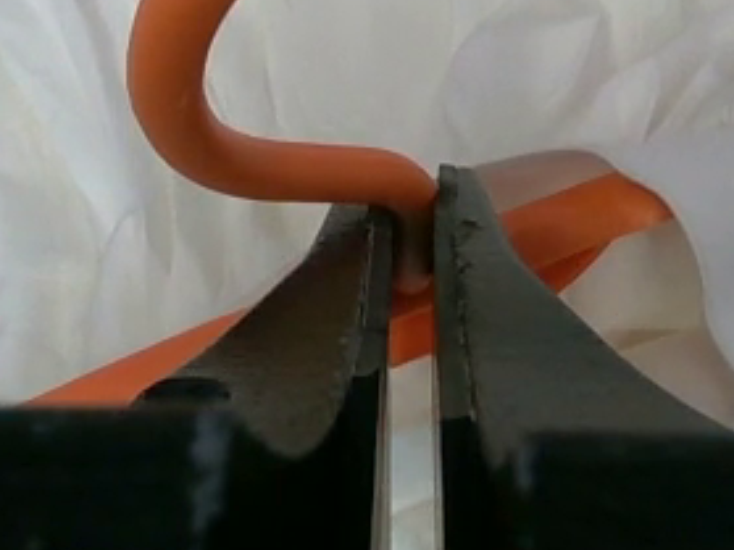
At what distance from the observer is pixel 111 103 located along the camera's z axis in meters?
0.272

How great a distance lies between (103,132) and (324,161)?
154 mm

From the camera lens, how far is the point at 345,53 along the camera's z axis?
0.866ft

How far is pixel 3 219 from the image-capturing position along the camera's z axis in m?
0.277

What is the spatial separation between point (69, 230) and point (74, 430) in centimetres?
24.3

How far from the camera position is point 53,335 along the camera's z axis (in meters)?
0.271

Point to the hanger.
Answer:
(409, 227)

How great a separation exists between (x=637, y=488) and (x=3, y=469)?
23mm

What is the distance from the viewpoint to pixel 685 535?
3.9cm

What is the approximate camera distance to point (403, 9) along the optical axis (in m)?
0.261

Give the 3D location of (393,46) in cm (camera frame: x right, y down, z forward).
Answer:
(0.7, -5.9, 26.1)

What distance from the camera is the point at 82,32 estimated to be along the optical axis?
27.4 cm

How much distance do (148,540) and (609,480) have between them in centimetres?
1.7

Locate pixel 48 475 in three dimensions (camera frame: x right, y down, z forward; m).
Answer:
(-0.012, 0.007, 0.040)

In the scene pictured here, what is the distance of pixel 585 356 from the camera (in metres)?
0.090
